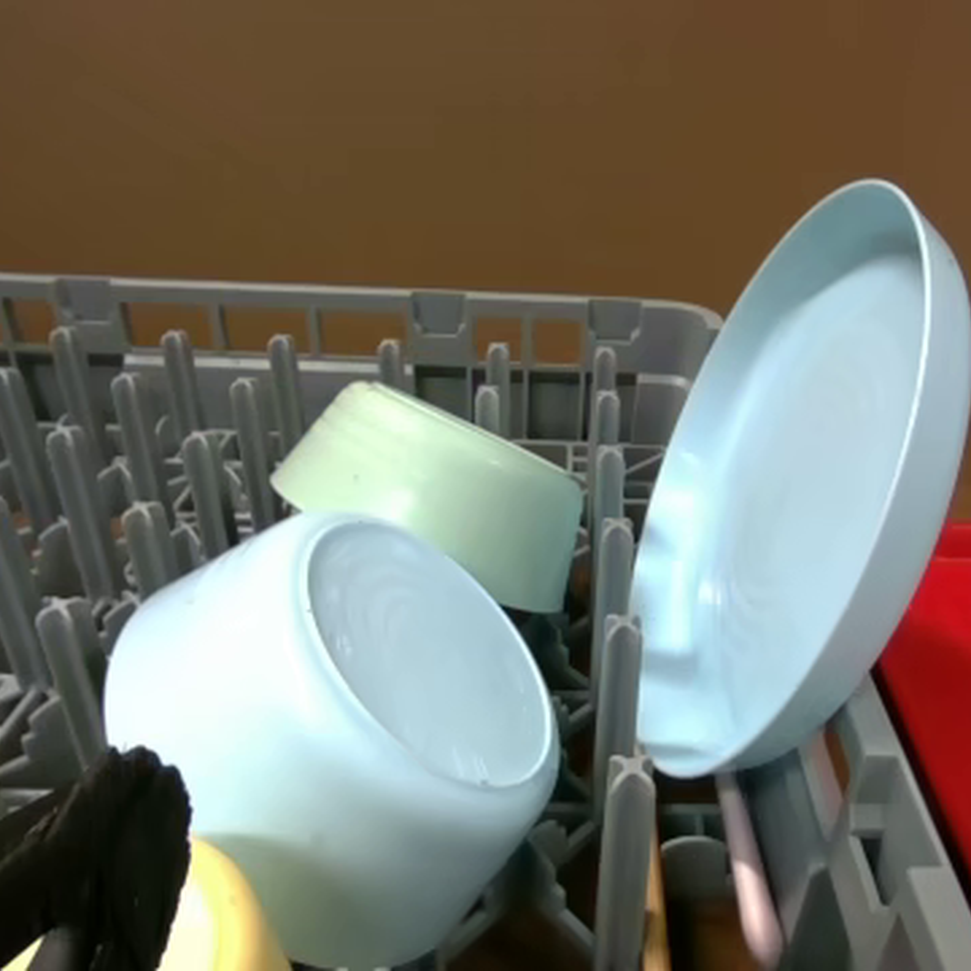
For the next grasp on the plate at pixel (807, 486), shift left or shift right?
I'd say right.
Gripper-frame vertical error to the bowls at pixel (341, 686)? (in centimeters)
It's 4.6 centimeters down.
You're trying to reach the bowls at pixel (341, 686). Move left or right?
Confirmed: left.
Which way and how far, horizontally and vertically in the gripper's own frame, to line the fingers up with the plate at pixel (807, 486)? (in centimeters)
You'd move 6.3 centimeters right and 5.0 centimeters down.
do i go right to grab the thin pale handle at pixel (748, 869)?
yes
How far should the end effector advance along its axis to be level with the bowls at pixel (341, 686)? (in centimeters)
Around 7.5 centimeters forward.
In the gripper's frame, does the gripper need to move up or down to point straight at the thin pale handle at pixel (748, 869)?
You'd move down.
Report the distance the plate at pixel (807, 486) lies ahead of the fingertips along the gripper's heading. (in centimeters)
18.0 centimeters from the fingertips.
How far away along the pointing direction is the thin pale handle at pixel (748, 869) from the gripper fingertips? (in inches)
Something like 4.1 inches.
